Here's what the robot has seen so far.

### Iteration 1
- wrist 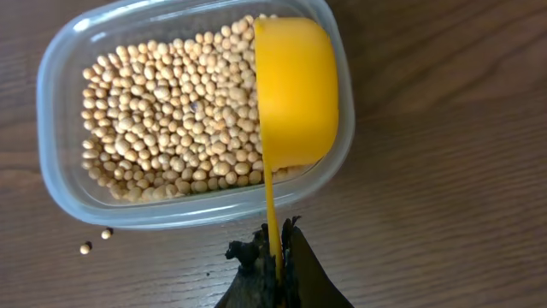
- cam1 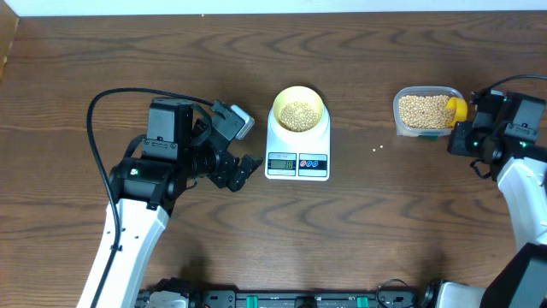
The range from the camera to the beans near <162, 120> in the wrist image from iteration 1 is 6in.

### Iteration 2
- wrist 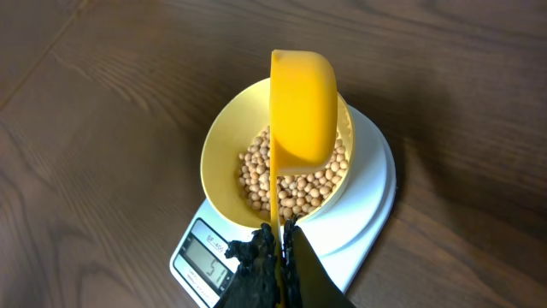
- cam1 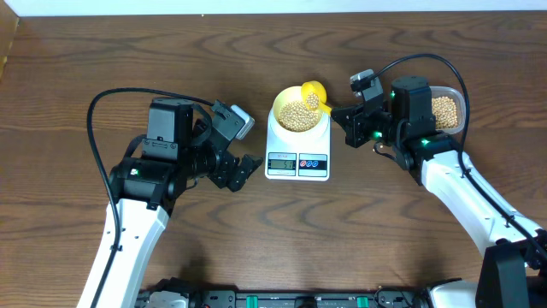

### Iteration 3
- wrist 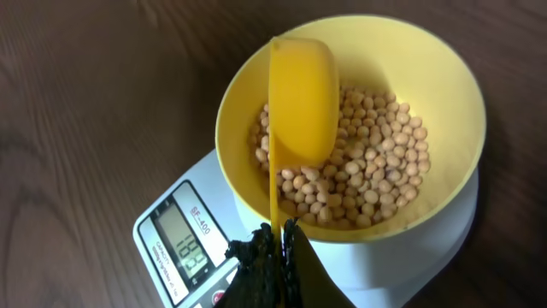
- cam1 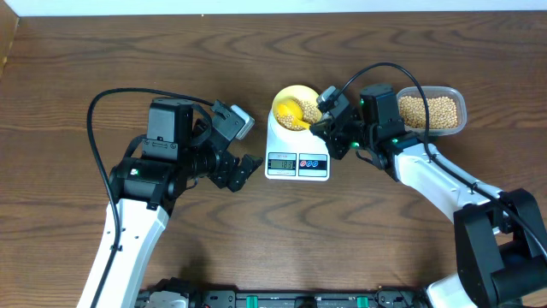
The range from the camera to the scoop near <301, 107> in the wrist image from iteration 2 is 4in.
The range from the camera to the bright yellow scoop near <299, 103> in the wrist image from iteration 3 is 4in.
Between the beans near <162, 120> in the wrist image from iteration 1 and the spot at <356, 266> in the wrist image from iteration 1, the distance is 6in.
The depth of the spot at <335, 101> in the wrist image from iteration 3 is 5in.
